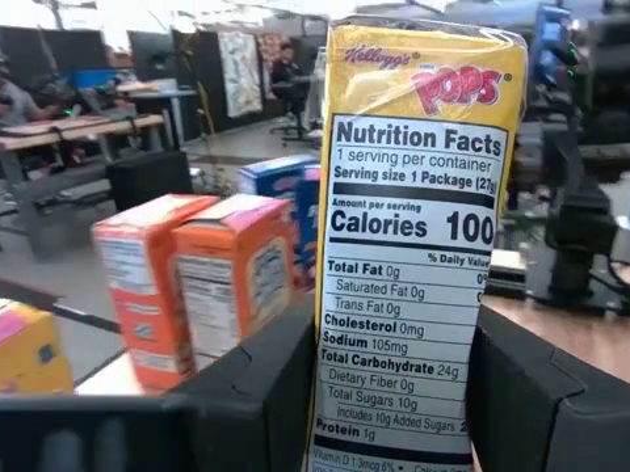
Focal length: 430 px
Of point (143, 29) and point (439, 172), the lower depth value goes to point (439, 172).
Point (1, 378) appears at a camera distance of 158 mm.
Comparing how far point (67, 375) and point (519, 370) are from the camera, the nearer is point (519, 370).
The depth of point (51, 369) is 177 mm.
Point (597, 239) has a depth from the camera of 552 mm.
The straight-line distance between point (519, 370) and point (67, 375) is 183 mm.
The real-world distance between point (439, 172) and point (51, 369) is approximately 173 mm.
